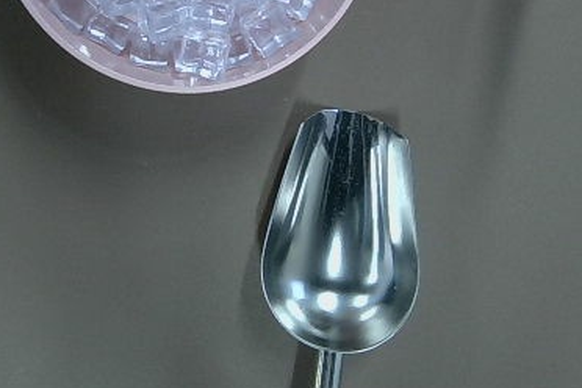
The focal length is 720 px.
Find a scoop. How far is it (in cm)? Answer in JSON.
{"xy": [338, 262], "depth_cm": 44.8}
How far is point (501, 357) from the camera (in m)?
0.49
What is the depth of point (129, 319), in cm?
47.3
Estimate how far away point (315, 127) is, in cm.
45.7
